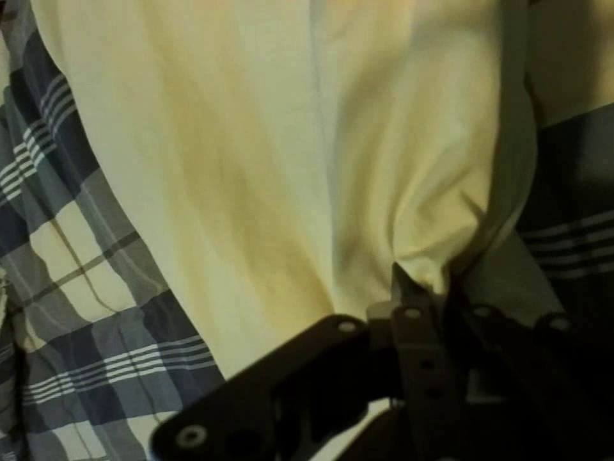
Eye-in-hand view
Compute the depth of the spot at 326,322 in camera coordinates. approx. 12 cm
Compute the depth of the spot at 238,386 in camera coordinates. approx. 10 cm
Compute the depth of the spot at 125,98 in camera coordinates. approx. 40 cm
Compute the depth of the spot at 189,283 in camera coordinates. approx. 40 cm
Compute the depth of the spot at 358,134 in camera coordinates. approx. 17 cm
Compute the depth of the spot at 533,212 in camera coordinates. approx. 29 cm
